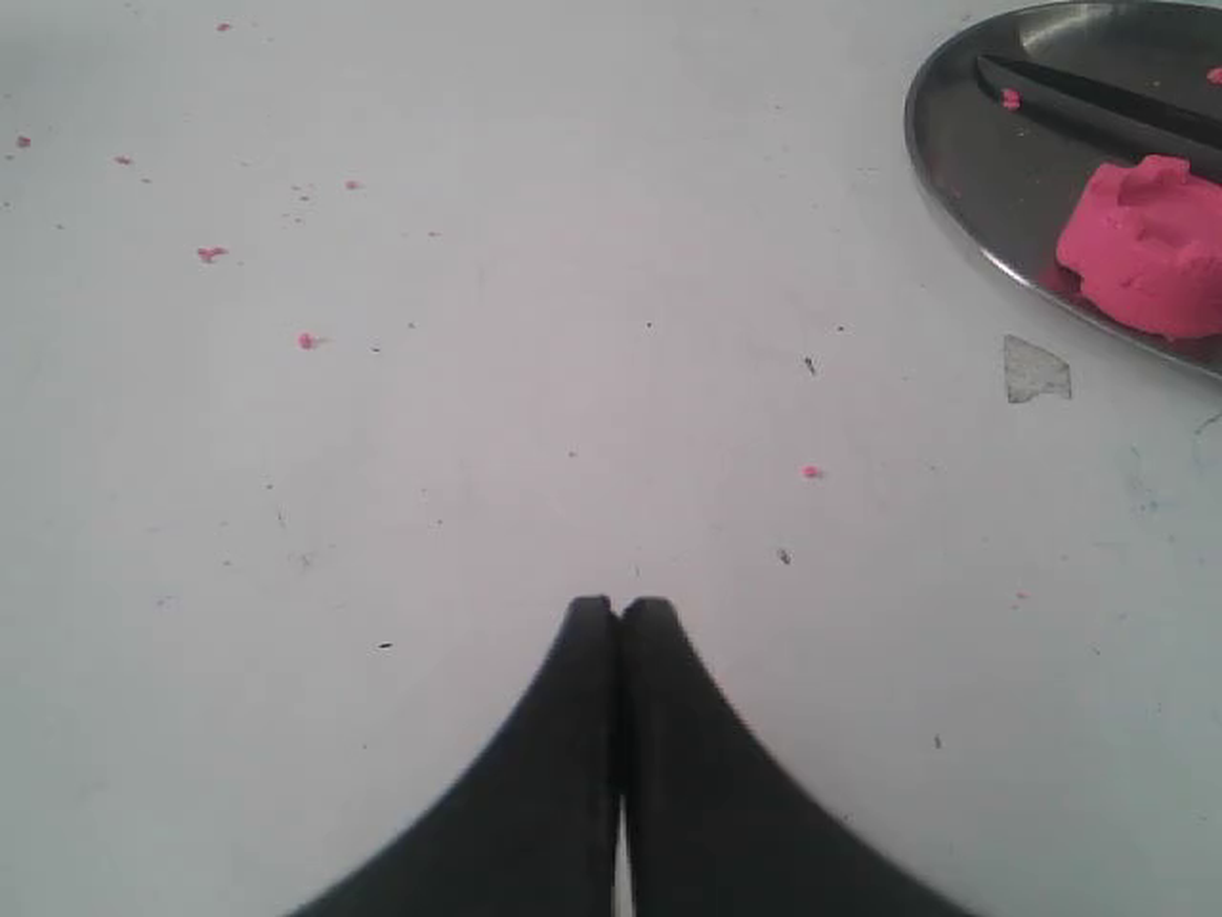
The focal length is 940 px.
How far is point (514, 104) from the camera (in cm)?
41.2
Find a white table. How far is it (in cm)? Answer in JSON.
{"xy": [308, 339], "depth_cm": 30.7}
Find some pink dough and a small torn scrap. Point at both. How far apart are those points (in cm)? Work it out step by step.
Pink dough: pixel (1148, 247), depth ≈ 30.3 cm
Small torn scrap: pixel (1037, 371), depth ≈ 30.7 cm
Gap in the image plane ≈ 5.1 cm
Depth gap = 30.7 - 30.3 = 0.4 cm
Total distance = sqrt(gap in the image plane^2 + depth gap^2) = sqrt(5.1^2 + 0.4^2) = 5.1 cm
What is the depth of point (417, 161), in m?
0.379
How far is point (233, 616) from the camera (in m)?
0.238
